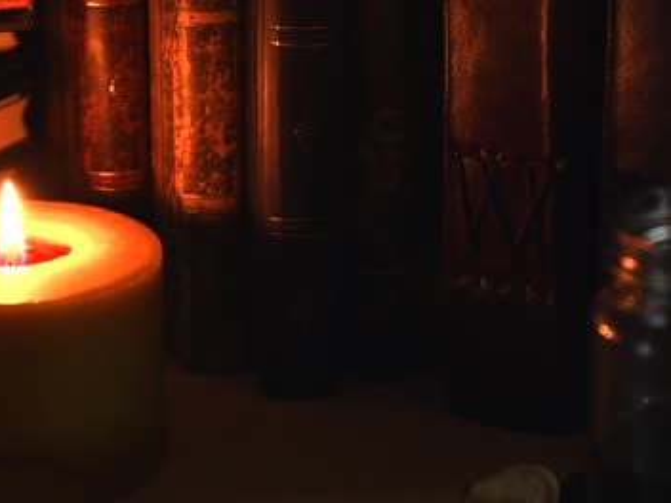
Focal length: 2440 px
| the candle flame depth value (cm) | 61 |
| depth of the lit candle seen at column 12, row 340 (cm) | 57 |
